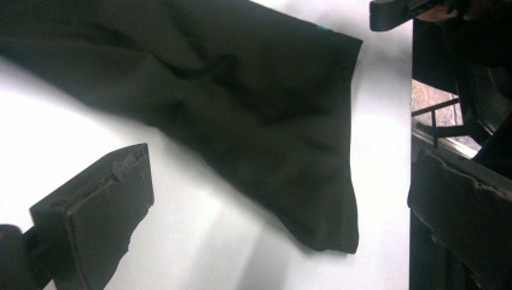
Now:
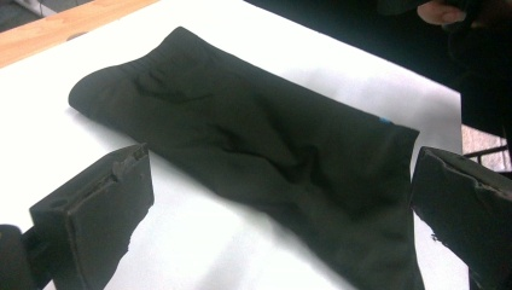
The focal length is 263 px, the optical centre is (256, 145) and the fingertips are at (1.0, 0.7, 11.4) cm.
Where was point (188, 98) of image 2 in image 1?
out of view
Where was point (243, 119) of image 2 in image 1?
[136, 17]
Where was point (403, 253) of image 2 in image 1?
[334, 167]
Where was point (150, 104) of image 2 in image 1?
out of view
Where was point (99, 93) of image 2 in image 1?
out of view
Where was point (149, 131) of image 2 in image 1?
out of view
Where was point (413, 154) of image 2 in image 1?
[357, 68]
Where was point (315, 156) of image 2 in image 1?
[230, 61]
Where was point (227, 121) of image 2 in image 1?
[112, 17]
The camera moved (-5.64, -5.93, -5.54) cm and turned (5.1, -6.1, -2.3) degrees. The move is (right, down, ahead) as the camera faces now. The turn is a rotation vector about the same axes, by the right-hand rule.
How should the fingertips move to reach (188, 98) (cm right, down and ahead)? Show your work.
In image 1: out of view, so can't triangulate
Estimated depth ≈ 29.1 cm
Right of the camera = (x - centre x) × depth / focal length = (188 - 256) × 29.1 / 263 = -7.5 cm
Down from the camera = (y - centre y) × depth / focal length = (98 - 145) × 29.1 / 263 = -5.2 cm
Offset = (right, down, depth) - fingertips = (-7.5, -5.2, 29.1) - (1.0, 0.7, 11.4) = (-8.5, -5.9, 17.7) cm
Would the fingertips close on that exact spot? no
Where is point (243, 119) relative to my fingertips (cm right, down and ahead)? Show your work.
In image 1: (136, 17)
Lens distortion: small
Without the rotation = (136, 17) rotated by (-5.1, 6.1, 2.3) degrees = (176, 45)
Disparity in y = 45 - 119 = -74 px
Pixels from centre = 45 - 145 = -100 px
Depth = (focal length × move down - pixels from centre × move ahead) / disparity = (263 × (-5.93) - (-100) × (-5.54)) / (-74) = (-1559.59 - 554) / (-74) = -2113.59 / (-74) = 28.6 cm
Right of the camera = (x - centre x) × depth / focal length = (243 - 256) × 28.6 / 263 = -1.4 cm
Down from the camera = (y - centre y) × depth / focal length = (119 - 145) × 28.6 / 263 = -2.8 cm
Offset = (right, down, depth) - fingertips = (-1.4, -2.8, 28.6) - (1.0, 0.7, 11.4) = (-2.4, -3.5, 17.2) cm
Would the fingertips close on that exact spot? no
